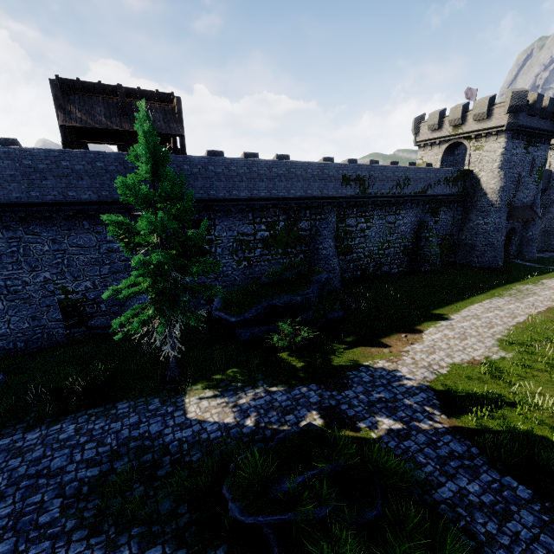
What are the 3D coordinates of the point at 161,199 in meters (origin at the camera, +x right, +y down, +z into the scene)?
(-4.15, -2.78, 9.95)

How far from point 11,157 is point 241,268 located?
531 inches

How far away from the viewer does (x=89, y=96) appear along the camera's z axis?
50.7 ft

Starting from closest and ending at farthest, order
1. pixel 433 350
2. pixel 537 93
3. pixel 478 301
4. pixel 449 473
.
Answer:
1. pixel 449 473
2. pixel 433 350
3. pixel 478 301
4. pixel 537 93

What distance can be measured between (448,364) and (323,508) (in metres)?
10.2

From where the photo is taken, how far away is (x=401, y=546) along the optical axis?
552 cm

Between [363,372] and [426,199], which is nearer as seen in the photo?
[363,372]

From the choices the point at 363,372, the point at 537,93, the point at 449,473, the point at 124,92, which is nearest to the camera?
the point at 449,473

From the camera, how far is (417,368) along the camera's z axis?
12.8m

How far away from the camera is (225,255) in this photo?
19.9 meters

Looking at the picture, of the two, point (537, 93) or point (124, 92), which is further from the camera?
point (537, 93)

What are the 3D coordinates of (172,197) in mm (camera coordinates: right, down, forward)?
(-3889, -2953, 10328)

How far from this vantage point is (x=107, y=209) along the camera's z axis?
15.9 meters

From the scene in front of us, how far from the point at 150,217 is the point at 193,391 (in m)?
7.18

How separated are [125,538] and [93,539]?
0.78 m

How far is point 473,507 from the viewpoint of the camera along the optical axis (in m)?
6.86

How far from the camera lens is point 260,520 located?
5691 millimetres

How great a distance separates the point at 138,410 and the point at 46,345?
1001 cm

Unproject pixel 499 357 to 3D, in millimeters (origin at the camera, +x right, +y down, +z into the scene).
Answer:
(10746, 3917, 13406)

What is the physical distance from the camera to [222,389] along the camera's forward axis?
1153 centimetres

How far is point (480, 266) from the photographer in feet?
99.9

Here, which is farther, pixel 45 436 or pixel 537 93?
pixel 537 93

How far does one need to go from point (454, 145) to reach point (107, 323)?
39.7 m
